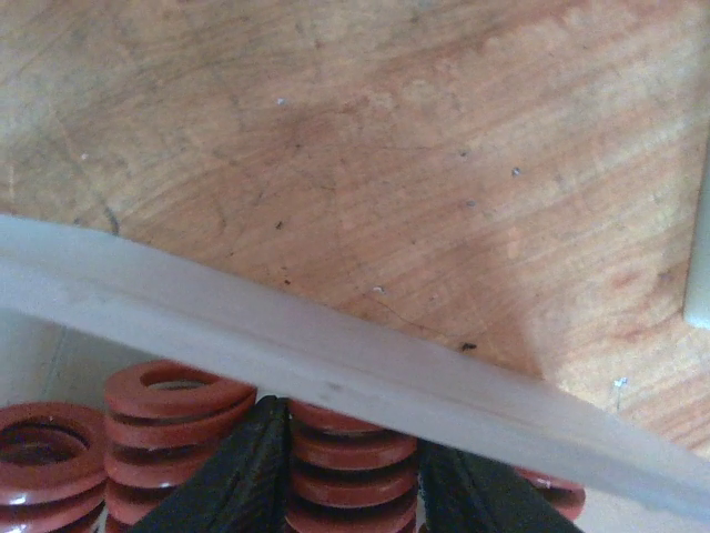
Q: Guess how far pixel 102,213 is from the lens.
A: Approx. 103 mm
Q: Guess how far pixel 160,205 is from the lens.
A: Approx. 104 mm
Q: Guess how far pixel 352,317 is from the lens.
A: Approx. 111 mm
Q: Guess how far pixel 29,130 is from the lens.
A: Approx. 100 mm
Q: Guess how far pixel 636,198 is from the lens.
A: Approx. 114 mm
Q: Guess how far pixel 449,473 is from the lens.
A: Approx. 66 mm
